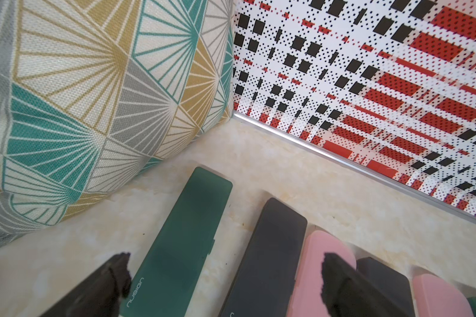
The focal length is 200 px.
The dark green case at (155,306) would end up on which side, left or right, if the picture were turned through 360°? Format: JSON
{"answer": "left"}

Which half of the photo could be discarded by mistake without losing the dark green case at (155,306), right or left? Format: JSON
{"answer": "right"}

